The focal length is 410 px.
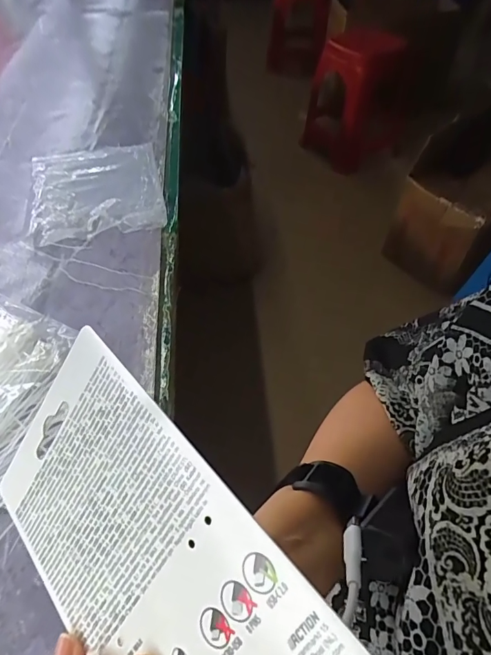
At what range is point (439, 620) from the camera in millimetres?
216

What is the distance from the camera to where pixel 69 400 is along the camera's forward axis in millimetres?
180

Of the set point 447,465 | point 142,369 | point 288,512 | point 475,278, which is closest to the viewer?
point 447,465

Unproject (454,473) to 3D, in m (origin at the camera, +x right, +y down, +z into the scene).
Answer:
(0.115, 0.080, 0.228)

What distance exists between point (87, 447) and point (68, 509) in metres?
0.03

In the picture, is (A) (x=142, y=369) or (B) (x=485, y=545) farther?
(A) (x=142, y=369)

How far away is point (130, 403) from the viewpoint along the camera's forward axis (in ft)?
0.52

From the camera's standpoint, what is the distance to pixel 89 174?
0.68m

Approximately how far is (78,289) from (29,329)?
0.274ft

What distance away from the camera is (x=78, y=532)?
169 millimetres

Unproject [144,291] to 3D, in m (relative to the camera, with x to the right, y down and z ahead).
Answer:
(-0.125, -0.045, 0.513)

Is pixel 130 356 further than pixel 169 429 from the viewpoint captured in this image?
Yes

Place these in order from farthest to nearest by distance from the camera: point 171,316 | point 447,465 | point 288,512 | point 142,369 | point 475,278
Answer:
1. point 475,278
2. point 171,316
3. point 142,369
4. point 288,512
5. point 447,465

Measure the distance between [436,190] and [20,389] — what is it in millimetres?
1435

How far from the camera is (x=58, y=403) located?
18.4 centimetres

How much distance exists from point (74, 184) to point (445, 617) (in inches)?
27.29

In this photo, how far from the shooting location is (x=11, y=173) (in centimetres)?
67.9

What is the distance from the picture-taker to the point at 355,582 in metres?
0.18

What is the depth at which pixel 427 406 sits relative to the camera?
1.011 feet

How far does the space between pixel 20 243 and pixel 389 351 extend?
0.50 metres

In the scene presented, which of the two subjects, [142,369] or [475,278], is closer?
[142,369]

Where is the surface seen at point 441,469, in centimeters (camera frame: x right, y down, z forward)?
(11.3, 8.2, 23.8)

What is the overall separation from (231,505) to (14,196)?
67.1 cm
